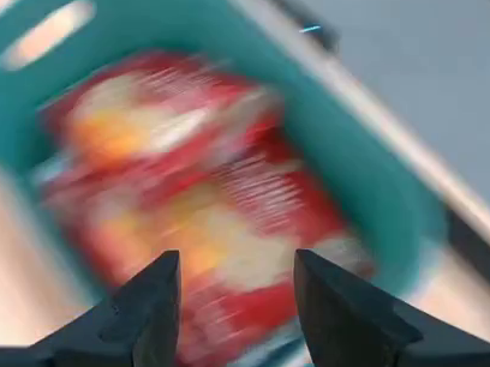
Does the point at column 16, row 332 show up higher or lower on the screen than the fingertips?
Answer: Lower
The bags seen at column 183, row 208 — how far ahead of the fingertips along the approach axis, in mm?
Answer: Around 128 millimeters
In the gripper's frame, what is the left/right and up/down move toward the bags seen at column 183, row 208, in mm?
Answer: Left 25 millimeters / down 35 millimeters
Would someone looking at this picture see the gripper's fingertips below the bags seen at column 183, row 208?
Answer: Yes
